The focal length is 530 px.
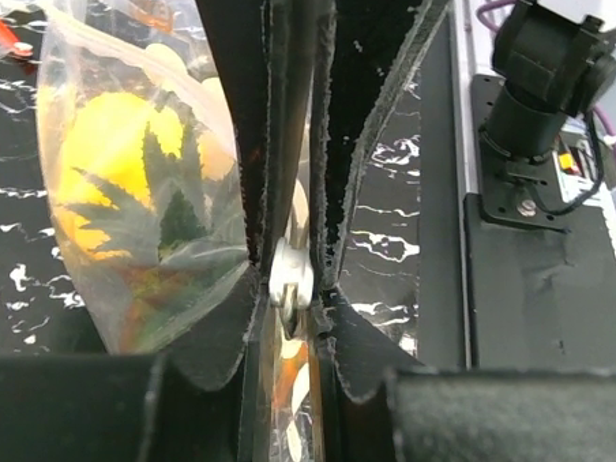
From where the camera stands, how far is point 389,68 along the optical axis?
7.9 cm

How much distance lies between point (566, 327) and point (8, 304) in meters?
0.394

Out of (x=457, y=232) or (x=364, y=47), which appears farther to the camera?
(x=457, y=232)

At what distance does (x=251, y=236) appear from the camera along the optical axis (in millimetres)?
112

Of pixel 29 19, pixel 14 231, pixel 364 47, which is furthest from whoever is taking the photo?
pixel 29 19

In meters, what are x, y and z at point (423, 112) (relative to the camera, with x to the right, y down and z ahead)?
(0.116, -0.120, 0.532)

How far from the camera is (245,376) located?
0.286 feet

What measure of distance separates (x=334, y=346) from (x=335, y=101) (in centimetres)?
4.0

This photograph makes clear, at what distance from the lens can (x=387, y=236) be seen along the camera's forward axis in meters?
0.427

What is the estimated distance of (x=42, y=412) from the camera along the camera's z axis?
0.105 feet

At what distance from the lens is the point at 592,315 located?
39.4cm

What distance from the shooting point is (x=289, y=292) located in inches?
4.57

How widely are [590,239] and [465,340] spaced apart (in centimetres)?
15.0

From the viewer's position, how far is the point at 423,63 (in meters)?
0.589

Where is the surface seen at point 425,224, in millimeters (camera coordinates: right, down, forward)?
(98, -6, 443)

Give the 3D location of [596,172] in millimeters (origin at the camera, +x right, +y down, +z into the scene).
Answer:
(256, -52, 471)

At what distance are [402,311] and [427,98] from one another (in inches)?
10.12

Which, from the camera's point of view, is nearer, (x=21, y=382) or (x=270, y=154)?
(x=21, y=382)

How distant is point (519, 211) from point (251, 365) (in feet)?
1.309

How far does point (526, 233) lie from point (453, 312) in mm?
102

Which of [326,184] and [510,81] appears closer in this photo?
[326,184]

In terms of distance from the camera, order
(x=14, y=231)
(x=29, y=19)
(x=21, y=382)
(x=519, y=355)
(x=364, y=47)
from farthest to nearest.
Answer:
1. (x=29, y=19)
2. (x=14, y=231)
3. (x=519, y=355)
4. (x=364, y=47)
5. (x=21, y=382)

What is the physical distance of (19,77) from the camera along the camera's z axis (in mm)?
512
